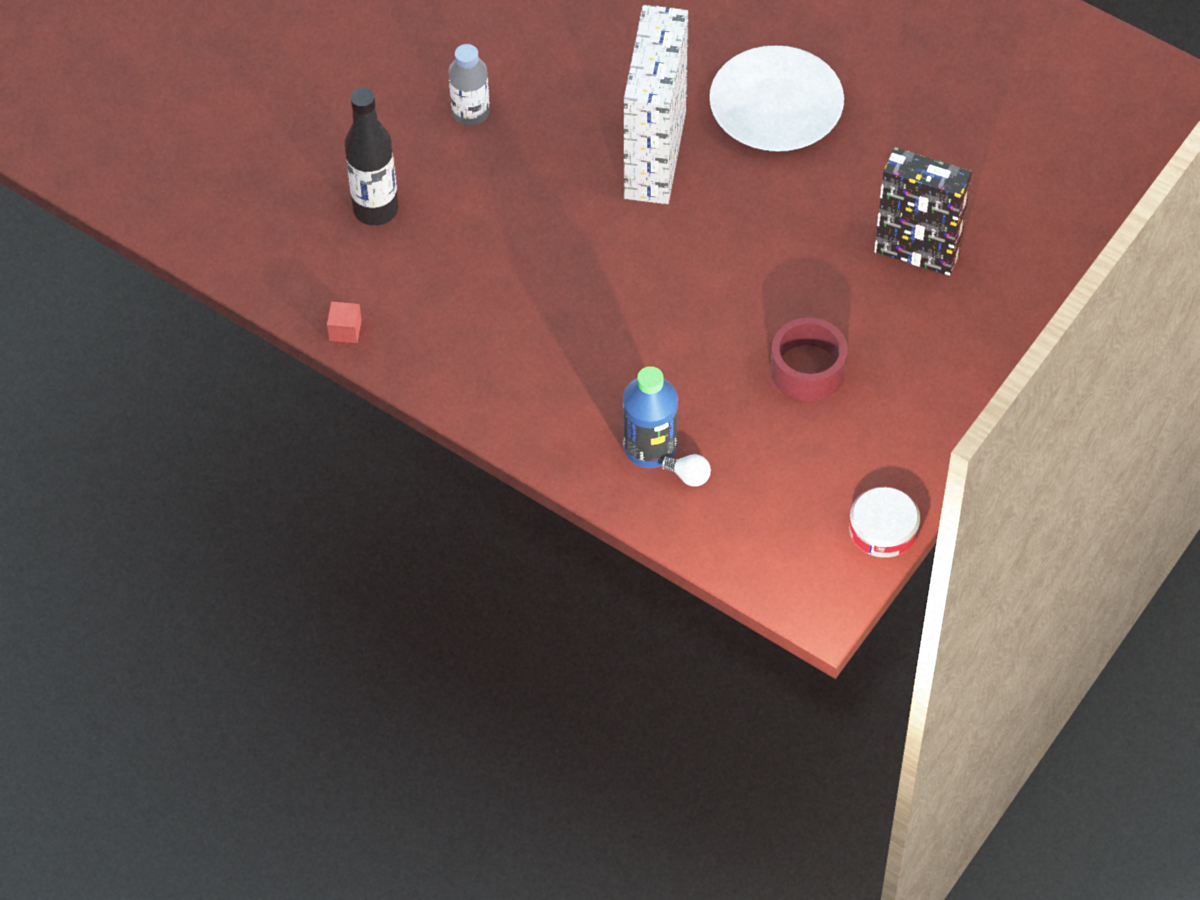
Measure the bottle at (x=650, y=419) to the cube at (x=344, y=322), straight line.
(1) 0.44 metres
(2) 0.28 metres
1
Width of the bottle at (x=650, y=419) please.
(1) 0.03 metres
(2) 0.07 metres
2
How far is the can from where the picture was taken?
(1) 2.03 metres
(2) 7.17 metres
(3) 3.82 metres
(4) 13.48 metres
3
